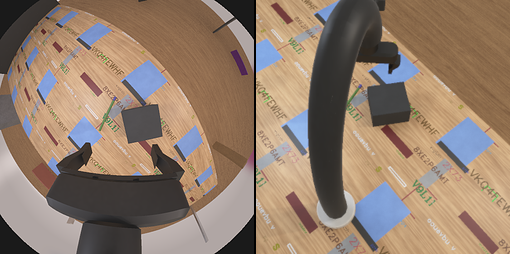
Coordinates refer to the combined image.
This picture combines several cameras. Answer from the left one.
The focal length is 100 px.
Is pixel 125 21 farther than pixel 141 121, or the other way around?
pixel 125 21

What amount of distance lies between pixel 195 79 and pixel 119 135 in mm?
1475

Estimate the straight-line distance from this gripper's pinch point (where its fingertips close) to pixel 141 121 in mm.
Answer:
137

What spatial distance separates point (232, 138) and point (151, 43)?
2.58 meters

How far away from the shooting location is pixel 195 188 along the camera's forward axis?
39.4 centimetres

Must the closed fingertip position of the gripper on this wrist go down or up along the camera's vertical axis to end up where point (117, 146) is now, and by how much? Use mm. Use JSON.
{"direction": "down", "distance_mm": 40}

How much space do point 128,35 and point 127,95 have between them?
0.792ft

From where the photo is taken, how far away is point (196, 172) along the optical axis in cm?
36.2

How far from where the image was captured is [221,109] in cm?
112.4

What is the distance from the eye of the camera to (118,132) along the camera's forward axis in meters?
0.32

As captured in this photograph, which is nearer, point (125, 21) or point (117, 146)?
point (117, 146)

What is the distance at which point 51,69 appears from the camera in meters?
0.27

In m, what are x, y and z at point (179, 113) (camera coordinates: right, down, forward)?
(0.187, -0.049, 0.301)

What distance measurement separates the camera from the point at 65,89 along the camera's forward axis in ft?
0.96

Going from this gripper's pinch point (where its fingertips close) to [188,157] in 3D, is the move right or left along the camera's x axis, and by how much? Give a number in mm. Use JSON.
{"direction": "right", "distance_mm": 271}

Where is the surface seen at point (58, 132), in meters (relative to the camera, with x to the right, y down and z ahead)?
(-0.289, 0.022, 0.332)

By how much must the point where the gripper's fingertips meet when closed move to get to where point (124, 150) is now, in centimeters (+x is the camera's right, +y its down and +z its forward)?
(-0.2, 5.5, 21.0)

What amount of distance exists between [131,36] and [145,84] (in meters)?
1.34

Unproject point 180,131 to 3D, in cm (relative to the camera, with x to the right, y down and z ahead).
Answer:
(19.9, 1.8, 31.6)

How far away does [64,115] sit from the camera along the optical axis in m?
0.31

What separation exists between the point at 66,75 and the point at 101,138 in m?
0.28

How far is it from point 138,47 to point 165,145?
1.210 ft

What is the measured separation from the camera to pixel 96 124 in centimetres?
31.9

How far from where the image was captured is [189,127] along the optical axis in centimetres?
31.1
